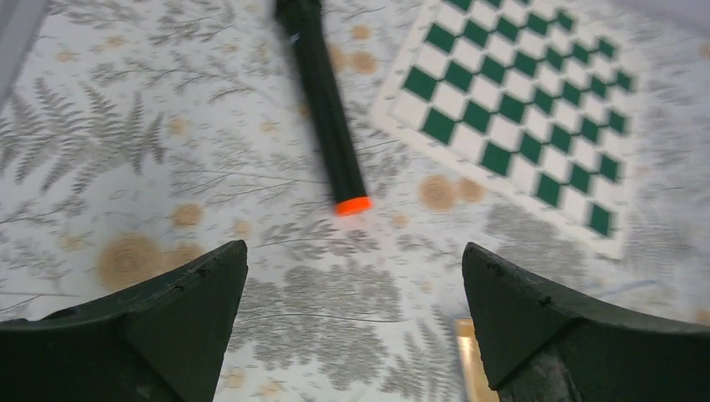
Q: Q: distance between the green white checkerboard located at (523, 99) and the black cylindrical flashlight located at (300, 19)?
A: 27.8 centimetres
